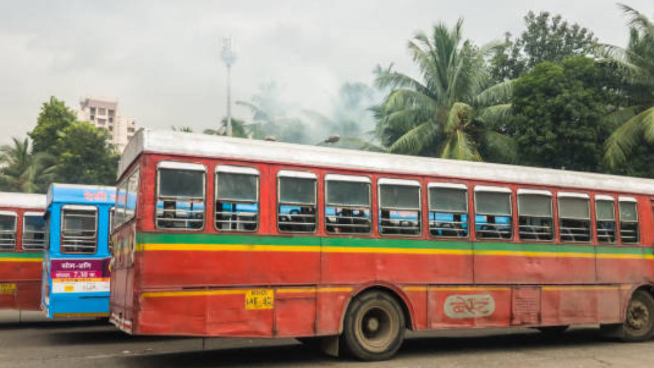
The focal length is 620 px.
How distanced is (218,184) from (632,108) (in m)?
22.1

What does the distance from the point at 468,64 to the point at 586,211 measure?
56.1ft

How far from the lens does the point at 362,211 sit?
9809 millimetres

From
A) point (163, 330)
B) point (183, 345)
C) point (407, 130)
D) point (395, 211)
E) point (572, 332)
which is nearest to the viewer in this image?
point (163, 330)

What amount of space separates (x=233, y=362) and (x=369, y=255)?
265 centimetres

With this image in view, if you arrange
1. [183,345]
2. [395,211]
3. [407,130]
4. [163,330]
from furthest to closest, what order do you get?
[407,130] → [183,345] → [395,211] → [163,330]

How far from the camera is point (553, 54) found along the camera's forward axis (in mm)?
40159

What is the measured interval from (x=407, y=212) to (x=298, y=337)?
8.77 ft

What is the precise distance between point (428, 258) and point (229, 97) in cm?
2632

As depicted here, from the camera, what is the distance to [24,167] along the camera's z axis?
1884 inches

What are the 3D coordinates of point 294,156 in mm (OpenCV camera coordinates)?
(-499, -413, 9441)

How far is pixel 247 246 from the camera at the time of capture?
8810 mm

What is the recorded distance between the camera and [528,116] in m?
25.8

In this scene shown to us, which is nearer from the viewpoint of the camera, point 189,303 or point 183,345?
point 189,303

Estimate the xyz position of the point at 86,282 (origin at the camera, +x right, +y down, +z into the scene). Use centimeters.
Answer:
(-510, 208, 1319)

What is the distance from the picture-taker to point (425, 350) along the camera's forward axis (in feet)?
35.8

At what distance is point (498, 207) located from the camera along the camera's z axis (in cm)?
1107

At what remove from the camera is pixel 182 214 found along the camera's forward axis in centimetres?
849

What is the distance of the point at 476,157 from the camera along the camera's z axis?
2562 centimetres

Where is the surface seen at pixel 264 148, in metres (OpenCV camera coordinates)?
(-0.93, -0.52, 9.23)

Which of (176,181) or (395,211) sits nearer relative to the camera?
(176,181)

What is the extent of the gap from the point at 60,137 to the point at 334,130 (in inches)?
864

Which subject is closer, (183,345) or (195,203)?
(195,203)
